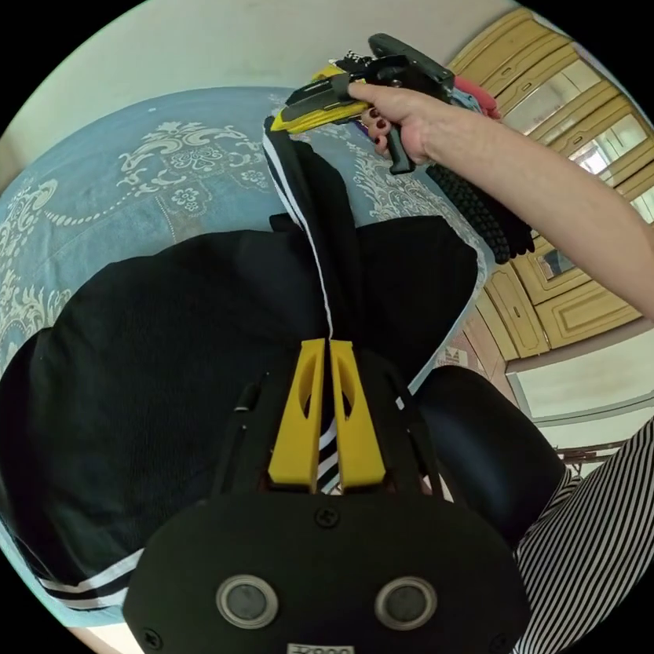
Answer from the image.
Question: Check whether point <209, 363> lies at a greater depth than point <389, 307>. Return a boolean.
Answer: false

Question: Check whether point <391, 322> lies at a greater depth than point <210, 359>. Return a boolean.
Answer: true

Question: Check whether point <375, 293> lies at a greater depth than point <206, 418>. Return a boolean.
Answer: true

